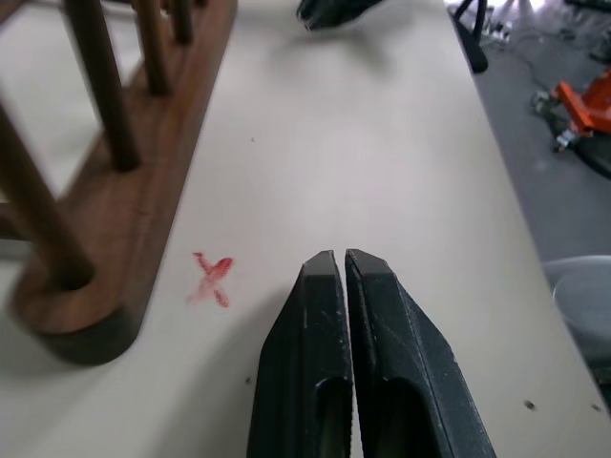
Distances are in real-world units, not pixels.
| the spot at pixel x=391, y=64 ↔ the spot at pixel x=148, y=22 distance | 5.7 inches |
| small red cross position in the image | x=212, y=279 |
